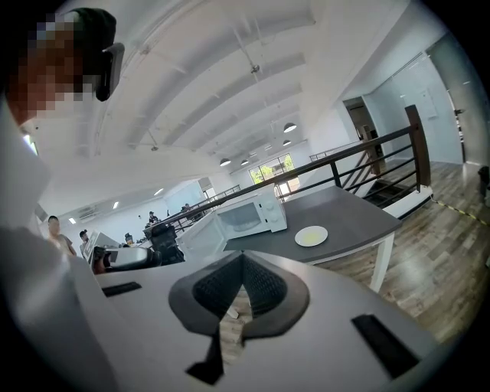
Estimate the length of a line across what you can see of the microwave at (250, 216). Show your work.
Actual span ≈ 26.3 cm
Edges: (242, 196), (257, 232)
Apparent span = sqrt((257 - 242)^2 + (232 - 196)^2) = 39 px
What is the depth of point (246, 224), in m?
0.826
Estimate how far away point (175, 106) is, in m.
2.481
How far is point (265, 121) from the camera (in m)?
4.731
